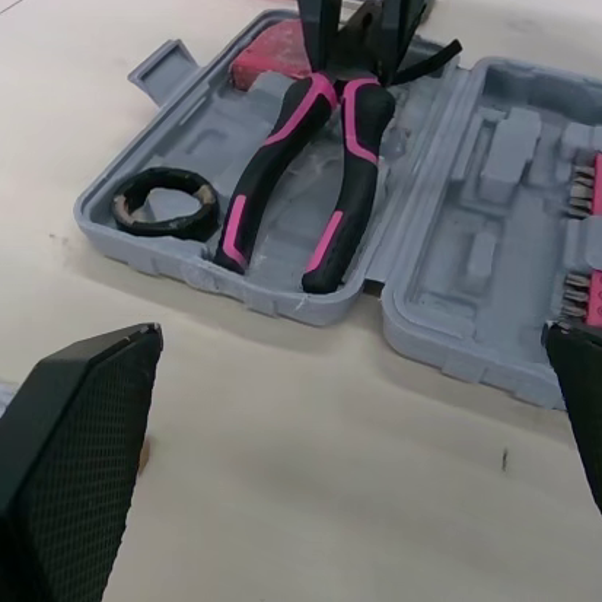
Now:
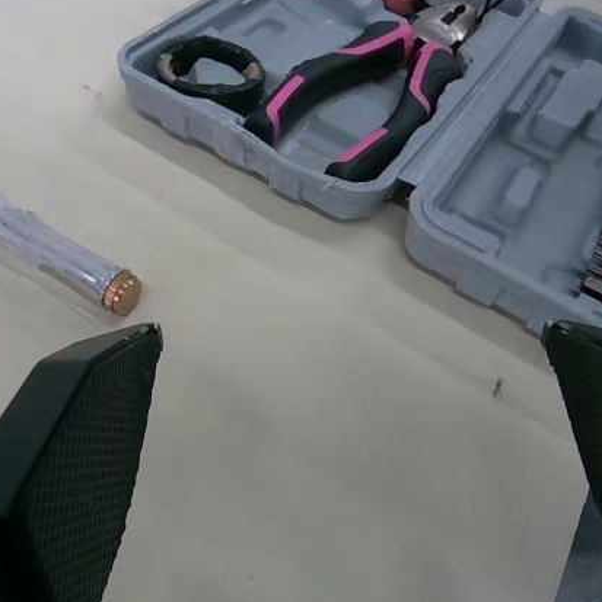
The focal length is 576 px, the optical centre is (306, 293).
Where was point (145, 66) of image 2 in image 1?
[101, 214]
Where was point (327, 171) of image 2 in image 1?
[299, 284]
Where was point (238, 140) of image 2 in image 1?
[207, 273]
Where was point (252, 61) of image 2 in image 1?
[203, 184]
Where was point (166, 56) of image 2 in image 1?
[120, 198]
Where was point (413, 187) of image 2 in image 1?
[382, 284]
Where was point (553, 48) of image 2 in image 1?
[480, 101]
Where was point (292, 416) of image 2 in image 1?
[317, 543]
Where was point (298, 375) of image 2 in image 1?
[313, 498]
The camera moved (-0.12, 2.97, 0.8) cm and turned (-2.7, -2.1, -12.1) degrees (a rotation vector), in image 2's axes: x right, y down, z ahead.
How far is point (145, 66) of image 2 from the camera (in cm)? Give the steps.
Match in image 1: (101, 214)
Lens distortion: small
Corrected for the turn = (101, 214) rotated by (2.7, 2.1, 12.1) degrees = (146, 148)
Shift in y = 148 - 66 = 82 px
Pixels from centre = 148 - 293 = -145 px
Depth = (focal length · move down - pixels from centre · move ahead) / shift = (576 · 2.97 - (-145) · 0.8) / 82 = (1710.72 - (-116)) / 82 = 1826.72 / 82 = 22.3 cm
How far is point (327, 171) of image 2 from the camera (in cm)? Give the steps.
Match in image 1: (299, 284)
Lens distortion: small
Corrected for the turn = (299, 284) rotated by (2.7, 2.1, 12.1) degrees = (325, 258)
Shift in y = 258 - 171 = 87 px
Pixels from centre = 258 - 293 = -35 px
Depth = (focal length · move down - pixels from centre · move ahead) / shift = (576 · 2.97 - (-35) · 0.8) / 87 = (1710.72 - (-28)) / 87 = 1738.72 / 87 = 20.0 cm
